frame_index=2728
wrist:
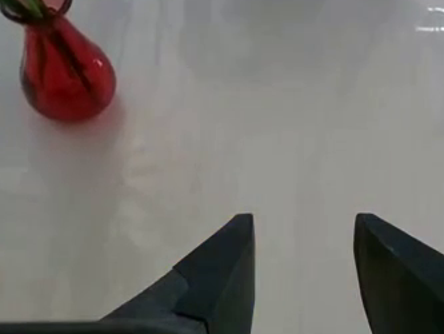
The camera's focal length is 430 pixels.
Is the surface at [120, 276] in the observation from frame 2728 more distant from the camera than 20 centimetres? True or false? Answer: True.
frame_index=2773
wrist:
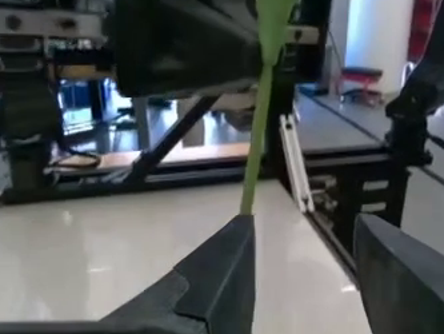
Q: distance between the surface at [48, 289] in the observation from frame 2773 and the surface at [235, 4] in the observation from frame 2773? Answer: 36.7 centimetres
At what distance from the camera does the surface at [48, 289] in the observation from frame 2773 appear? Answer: Approximately 45.3 centimetres.
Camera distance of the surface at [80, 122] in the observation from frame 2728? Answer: About 36.2 centimetres.
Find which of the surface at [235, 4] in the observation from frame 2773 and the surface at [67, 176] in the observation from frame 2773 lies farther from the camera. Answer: The surface at [67, 176] in the observation from frame 2773 is further.
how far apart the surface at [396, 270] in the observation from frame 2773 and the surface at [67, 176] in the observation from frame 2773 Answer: Roughly 64.5 centimetres.
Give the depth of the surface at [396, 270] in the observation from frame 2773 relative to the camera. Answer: About 7.7 centimetres.
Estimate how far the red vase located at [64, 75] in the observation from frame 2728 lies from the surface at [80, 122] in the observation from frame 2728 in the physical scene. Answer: I get 4.7 centimetres.
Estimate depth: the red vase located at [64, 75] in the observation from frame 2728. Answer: About 32.6 centimetres from the camera.
